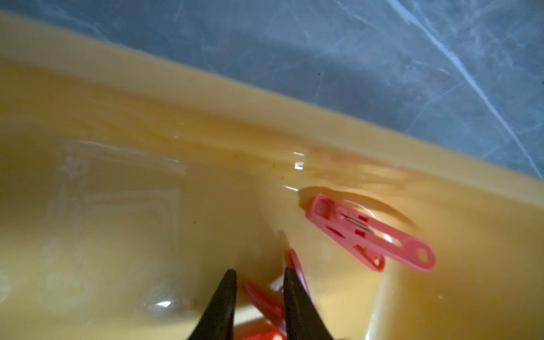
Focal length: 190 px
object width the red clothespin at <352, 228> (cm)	2.3
